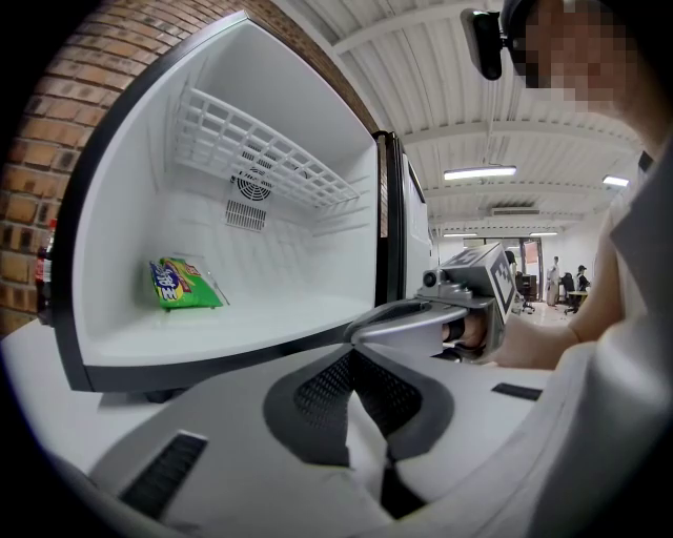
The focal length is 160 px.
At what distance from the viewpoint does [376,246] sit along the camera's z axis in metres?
0.325

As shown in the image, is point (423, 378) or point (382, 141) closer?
point (423, 378)

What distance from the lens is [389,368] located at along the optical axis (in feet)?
0.225

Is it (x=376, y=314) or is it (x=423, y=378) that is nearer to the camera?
(x=423, y=378)

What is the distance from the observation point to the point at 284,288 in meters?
0.366

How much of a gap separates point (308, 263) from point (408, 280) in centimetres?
25.5

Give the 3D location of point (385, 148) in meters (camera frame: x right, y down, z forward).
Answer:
(0.095, -0.286, 0.339)

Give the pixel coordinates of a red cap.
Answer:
(52, 224)

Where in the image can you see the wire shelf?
[263, 148]

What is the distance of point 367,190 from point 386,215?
7.8 cm

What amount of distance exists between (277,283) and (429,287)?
315 mm

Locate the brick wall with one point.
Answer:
[136,43]

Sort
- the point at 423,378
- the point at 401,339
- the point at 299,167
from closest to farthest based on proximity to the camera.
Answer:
the point at 423,378 < the point at 401,339 < the point at 299,167

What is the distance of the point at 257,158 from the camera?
0.213 meters

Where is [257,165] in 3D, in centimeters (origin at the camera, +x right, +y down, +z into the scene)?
(-15.6, -17.2, 23.0)

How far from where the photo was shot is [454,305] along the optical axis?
13.4 cm

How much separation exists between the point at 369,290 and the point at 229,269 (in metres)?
0.280

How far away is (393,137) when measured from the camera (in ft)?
1.091

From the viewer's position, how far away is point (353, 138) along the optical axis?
320 mm

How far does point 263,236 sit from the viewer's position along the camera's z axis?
328 mm
